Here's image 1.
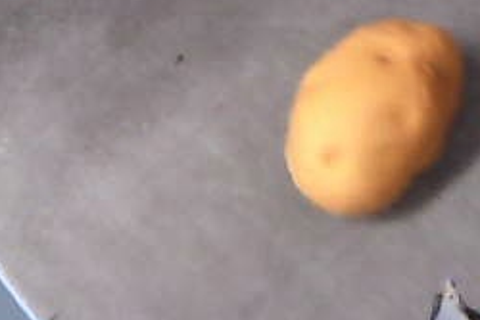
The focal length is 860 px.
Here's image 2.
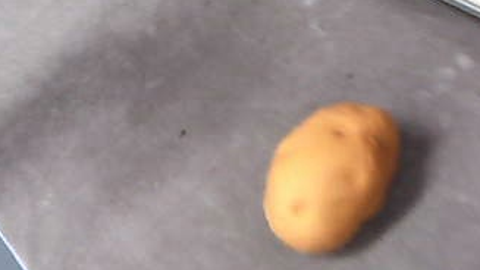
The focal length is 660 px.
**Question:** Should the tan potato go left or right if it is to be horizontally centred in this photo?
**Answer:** left

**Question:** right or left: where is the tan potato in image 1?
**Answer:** right

